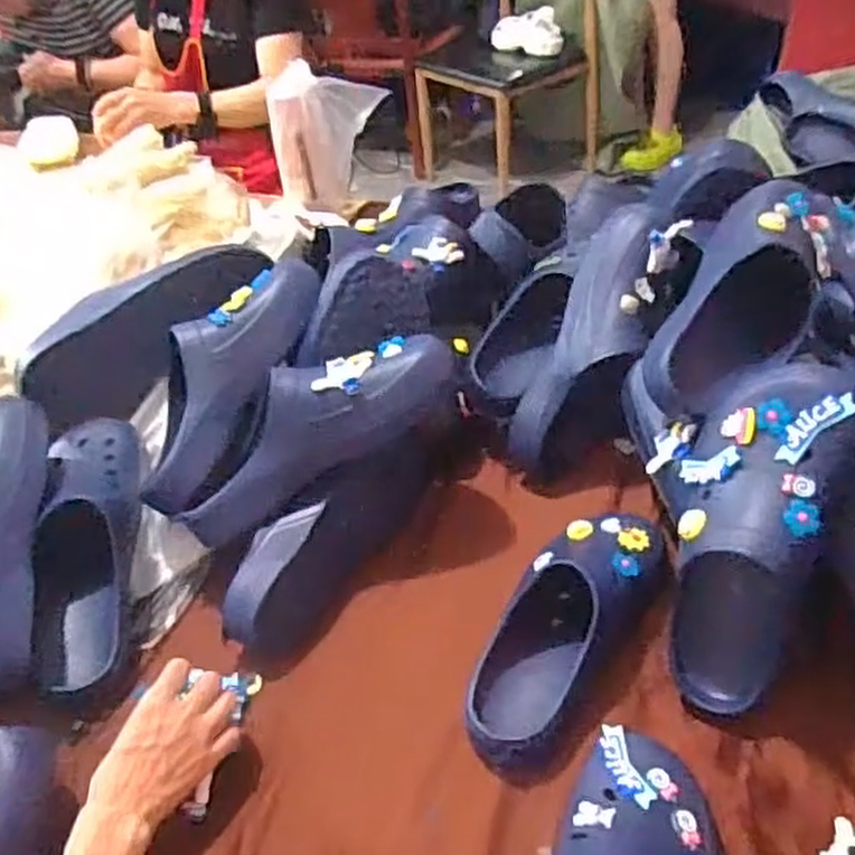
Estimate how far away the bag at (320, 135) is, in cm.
135.8
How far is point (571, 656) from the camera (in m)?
0.67
